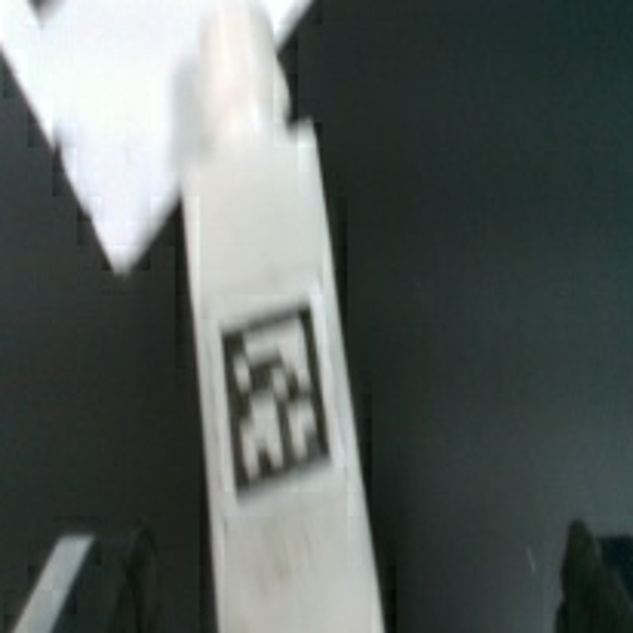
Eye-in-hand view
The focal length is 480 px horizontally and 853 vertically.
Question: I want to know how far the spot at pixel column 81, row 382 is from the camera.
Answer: approximately 12.8 cm

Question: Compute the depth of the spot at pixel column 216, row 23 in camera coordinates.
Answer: approximately 13.0 cm

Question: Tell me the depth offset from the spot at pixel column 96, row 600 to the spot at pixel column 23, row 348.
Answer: approximately 5.8 cm

